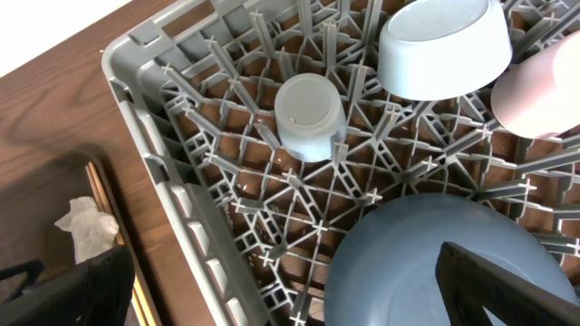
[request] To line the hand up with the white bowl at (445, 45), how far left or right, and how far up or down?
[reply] 12.5 cm right, 5.9 cm up
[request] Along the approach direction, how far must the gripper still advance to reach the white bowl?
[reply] About 17.9 cm
